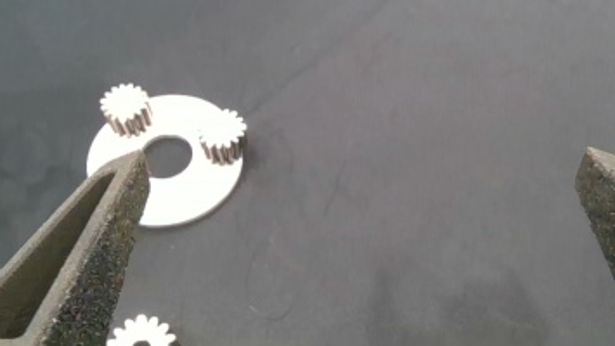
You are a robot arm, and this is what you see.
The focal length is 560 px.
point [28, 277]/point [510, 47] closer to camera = Point [28, 277]
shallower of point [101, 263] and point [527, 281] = Point [101, 263]
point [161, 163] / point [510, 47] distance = 376 mm
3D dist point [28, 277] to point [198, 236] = 395 mm
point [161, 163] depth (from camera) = 515 mm
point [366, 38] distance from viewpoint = 602 mm
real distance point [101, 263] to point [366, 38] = 538 mm
